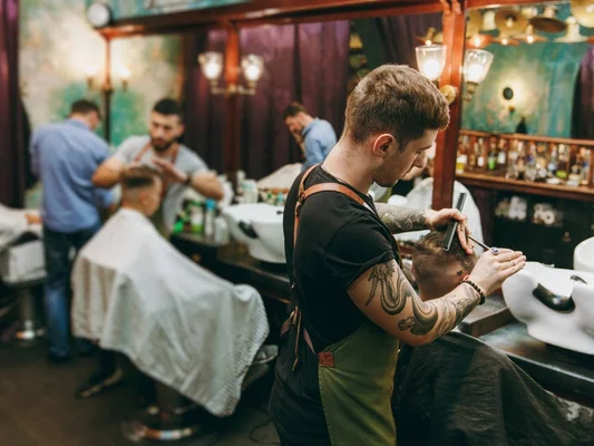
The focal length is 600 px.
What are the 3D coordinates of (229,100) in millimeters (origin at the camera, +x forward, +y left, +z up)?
(3614, 411, 739)

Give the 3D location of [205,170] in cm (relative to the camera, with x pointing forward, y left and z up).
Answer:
(388, 59, 34)

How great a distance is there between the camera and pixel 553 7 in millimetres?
2146

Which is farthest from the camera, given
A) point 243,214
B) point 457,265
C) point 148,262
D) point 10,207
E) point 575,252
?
point 10,207

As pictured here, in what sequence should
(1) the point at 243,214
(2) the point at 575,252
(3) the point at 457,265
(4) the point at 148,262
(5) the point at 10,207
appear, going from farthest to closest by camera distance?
(5) the point at 10,207
(1) the point at 243,214
(4) the point at 148,262
(2) the point at 575,252
(3) the point at 457,265

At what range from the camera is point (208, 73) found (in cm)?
380

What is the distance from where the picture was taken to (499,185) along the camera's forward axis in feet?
7.84

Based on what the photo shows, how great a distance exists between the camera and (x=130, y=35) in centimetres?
434

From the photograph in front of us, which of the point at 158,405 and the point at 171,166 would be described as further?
the point at 171,166

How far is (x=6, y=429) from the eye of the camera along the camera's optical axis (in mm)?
2931

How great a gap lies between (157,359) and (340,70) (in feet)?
5.28

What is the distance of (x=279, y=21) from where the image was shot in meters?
3.21

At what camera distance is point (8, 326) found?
422cm

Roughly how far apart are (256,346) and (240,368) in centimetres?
12

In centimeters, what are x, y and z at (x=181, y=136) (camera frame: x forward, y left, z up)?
(399, 77, 58)

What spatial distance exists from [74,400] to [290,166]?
173 centimetres

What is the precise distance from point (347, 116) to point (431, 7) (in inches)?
54.4

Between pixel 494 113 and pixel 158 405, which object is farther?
pixel 158 405

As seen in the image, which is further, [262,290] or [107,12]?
[107,12]

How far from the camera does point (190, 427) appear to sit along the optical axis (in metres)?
2.92

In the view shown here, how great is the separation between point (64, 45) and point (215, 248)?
7.45ft

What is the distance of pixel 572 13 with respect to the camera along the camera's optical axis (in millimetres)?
2121

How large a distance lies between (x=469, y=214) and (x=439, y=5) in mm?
871
